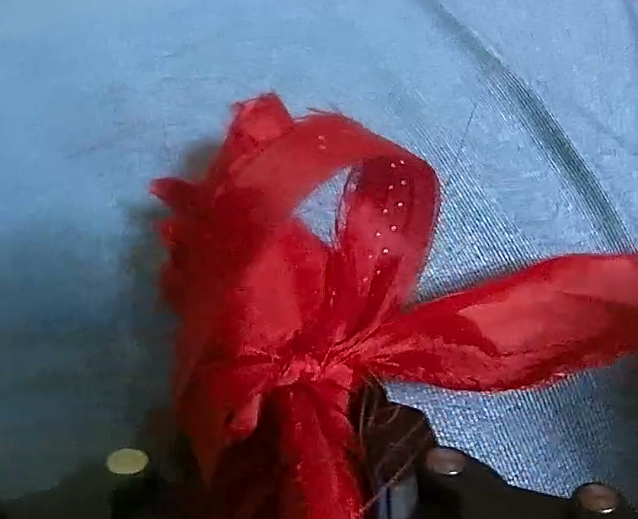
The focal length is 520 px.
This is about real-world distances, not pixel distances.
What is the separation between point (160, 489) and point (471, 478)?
0.173ft

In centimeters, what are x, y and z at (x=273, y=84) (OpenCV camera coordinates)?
(-1.7, -6.6, 18.7)

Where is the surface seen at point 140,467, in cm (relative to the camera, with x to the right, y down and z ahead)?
(-2.9, 3.6, 7.9)

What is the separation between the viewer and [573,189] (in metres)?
0.17

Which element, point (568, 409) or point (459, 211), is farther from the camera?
point (459, 211)

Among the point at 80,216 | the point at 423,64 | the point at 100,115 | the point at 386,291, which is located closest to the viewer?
the point at 386,291

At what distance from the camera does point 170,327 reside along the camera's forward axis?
0.442 ft

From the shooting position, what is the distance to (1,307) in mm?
132

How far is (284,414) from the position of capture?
0.09 meters

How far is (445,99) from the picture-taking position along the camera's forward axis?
0.19 metres

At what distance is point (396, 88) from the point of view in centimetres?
19.1

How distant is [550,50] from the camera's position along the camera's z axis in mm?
221

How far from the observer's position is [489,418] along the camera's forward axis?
5.00 inches

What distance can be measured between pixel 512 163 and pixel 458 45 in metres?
0.07

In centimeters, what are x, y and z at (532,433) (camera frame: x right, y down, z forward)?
(5.8, 4.7, 12.5)

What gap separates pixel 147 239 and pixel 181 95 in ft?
0.21

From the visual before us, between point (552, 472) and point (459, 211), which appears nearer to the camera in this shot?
point (552, 472)

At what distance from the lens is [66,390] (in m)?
0.12

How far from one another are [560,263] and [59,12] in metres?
0.24

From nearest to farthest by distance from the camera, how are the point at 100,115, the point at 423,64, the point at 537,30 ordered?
1. the point at 100,115
2. the point at 423,64
3. the point at 537,30

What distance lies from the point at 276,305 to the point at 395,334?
2.7 cm

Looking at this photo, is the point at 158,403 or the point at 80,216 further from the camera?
the point at 80,216

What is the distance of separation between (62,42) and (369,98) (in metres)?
0.14
